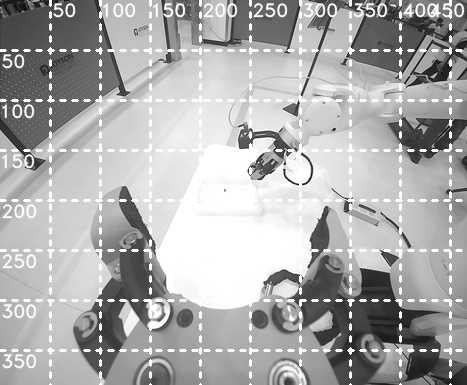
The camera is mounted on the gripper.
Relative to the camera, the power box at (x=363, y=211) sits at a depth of 139.1cm.
